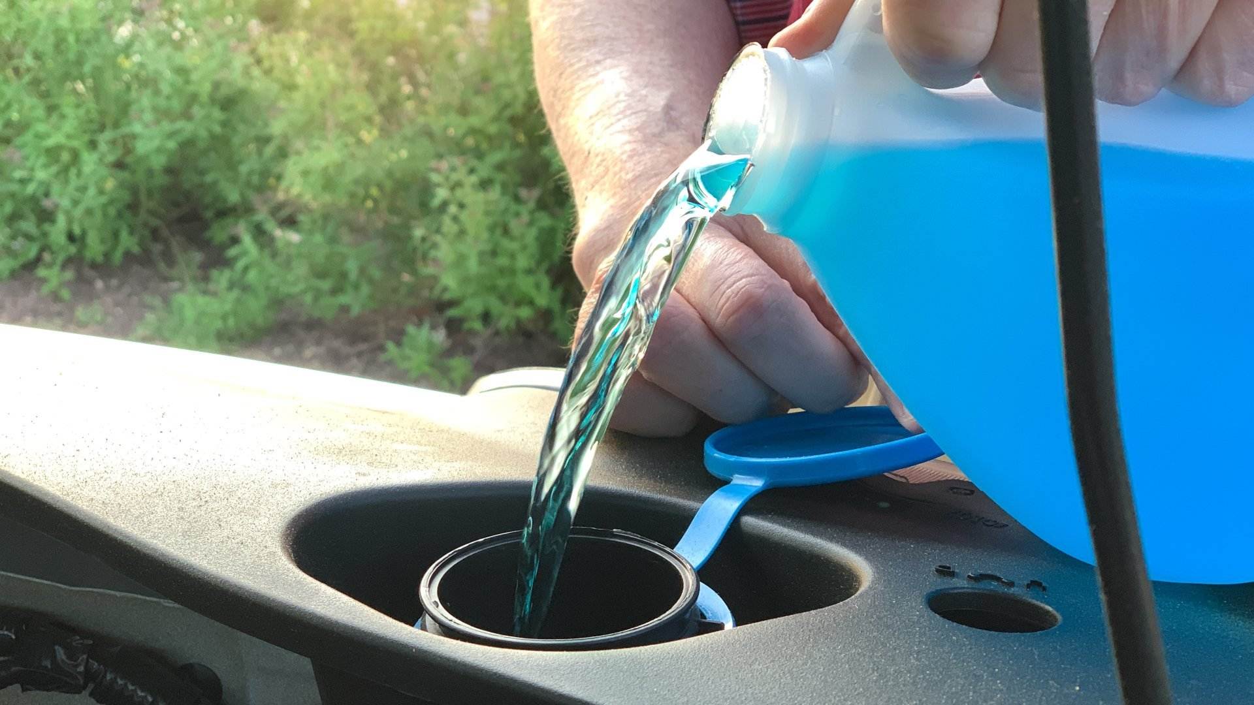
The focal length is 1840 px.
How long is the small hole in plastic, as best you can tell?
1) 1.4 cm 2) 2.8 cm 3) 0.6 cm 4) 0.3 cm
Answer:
2
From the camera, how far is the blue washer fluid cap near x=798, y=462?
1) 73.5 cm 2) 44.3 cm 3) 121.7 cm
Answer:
2
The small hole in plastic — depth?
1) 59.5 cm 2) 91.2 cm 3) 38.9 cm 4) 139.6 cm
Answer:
3
